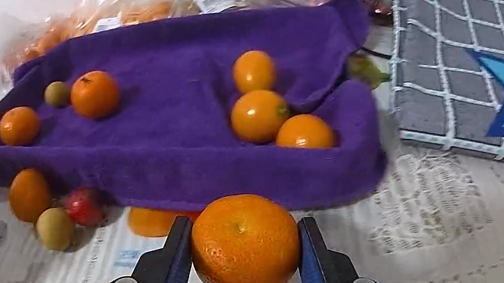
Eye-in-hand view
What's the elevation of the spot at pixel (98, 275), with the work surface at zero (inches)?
Approximately 0.0 inches
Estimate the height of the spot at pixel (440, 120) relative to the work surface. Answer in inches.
Approximately 0.8 inches
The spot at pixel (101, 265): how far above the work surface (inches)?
Approximately 0.0 inches
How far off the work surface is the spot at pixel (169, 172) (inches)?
Approximately 1.1 inches
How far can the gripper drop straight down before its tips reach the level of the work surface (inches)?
Approximately 1.0 inches
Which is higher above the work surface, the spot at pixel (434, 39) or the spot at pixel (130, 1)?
The spot at pixel (130, 1)
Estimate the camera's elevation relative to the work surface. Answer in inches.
Approximately 5.5 inches
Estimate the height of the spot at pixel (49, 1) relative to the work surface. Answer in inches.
Approximately 3.2 inches
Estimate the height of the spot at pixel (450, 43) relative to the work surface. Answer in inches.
Approximately 1.0 inches
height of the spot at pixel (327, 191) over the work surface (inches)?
Approximately 0.6 inches
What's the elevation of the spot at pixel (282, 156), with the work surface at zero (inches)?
Approximately 1.4 inches
